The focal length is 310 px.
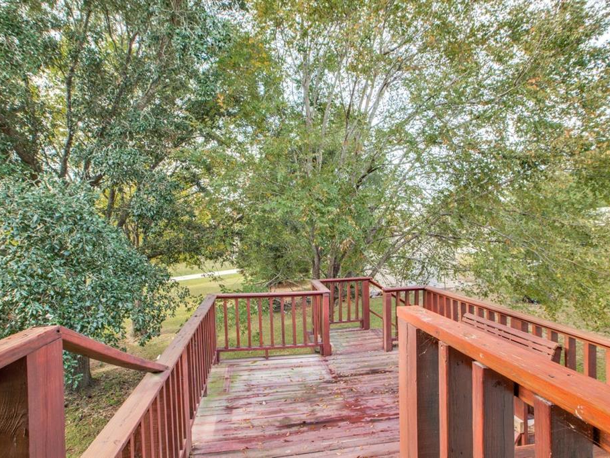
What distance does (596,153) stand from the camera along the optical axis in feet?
14.8

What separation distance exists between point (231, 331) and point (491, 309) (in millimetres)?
6634

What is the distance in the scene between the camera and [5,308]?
315cm

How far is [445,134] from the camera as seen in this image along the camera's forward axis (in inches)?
205

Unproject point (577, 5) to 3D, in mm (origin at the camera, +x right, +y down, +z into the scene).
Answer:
(4084, -3341, 4597)

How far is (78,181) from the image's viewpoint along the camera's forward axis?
4.09 metres

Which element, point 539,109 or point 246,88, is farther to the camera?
point 246,88

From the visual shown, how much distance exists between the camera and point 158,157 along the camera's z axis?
17.8 feet

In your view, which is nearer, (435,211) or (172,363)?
(172,363)

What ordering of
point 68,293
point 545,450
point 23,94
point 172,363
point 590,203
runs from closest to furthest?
point 545,450 < point 172,363 < point 68,293 < point 23,94 < point 590,203

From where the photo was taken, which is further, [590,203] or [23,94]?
[590,203]

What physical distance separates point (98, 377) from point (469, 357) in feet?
28.1

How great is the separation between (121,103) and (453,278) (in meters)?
7.11

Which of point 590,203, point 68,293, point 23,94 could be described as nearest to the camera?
point 68,293

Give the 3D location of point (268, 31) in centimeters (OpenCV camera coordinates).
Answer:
(-66, -355, 560)

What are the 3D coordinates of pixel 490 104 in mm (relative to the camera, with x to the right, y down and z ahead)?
(3113, -2082, 5152)

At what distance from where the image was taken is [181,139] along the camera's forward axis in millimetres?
5803

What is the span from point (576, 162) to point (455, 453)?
5.60 meters

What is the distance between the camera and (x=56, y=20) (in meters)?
4.37

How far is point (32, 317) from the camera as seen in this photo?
3.04 meters

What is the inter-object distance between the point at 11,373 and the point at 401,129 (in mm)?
5694

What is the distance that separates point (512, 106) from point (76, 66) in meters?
6.80

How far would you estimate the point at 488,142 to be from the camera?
200 inches
